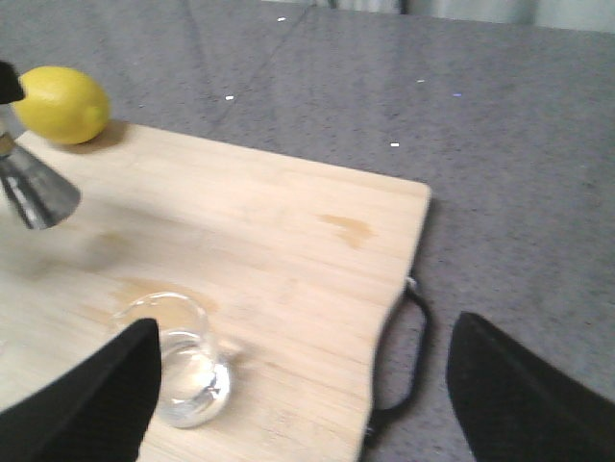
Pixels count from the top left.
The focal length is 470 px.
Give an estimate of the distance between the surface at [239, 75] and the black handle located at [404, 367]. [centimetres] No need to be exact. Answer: 37 centimetres
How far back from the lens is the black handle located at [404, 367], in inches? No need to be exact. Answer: 11 inches
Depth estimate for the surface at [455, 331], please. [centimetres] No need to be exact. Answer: 11 centimetres
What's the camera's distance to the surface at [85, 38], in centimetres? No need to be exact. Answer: 61 centimetres
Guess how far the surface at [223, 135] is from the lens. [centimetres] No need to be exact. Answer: 45 centimetres
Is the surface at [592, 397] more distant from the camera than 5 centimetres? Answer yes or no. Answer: yes
